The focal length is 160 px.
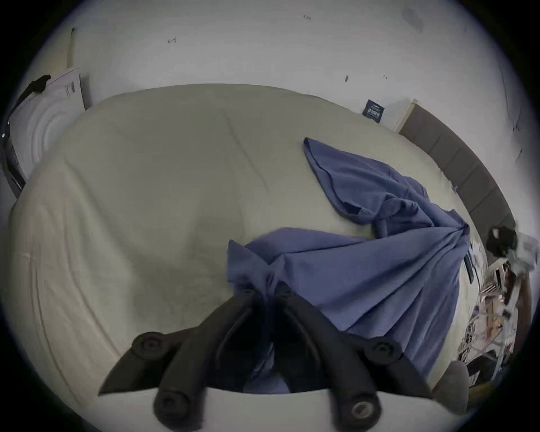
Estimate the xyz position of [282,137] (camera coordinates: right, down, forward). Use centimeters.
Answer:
(2.2, -14.3, 26.6)

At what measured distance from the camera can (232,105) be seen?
0.335 meters

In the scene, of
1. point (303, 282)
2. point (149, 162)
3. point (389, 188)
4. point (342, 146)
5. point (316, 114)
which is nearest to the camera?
point (303, 282)

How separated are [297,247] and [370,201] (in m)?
0.131

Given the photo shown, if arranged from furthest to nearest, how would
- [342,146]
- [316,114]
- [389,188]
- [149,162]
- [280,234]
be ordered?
1. [316,114]
2. [342,146]
3. [389,188]
4. [149,162]
5. [280,234]

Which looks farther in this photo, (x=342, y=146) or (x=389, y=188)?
(x=342, y=146)

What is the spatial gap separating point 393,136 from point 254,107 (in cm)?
76.8

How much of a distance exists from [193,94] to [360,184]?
556 mm

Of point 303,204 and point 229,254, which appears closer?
point 229,254

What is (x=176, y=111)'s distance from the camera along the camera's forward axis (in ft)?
0.907

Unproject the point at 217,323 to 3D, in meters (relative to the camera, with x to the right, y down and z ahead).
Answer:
(-0.025, 0.049, 0.061)

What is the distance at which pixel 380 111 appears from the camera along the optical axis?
79.2 cm

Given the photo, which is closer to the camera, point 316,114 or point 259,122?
point 259,122

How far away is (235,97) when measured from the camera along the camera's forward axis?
0.390 meters

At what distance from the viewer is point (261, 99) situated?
0.418 metres

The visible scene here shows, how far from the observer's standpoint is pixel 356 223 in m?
0.182

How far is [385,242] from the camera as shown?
6.01 inches

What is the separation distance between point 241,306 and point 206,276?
52 millimetres

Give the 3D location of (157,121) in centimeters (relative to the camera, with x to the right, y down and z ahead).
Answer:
(-23.3, -19.6, 23.6)

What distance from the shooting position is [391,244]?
15.1cm

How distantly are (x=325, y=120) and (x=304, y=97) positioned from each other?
319 mm

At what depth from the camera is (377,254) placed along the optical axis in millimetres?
145

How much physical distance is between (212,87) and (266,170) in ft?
1.855
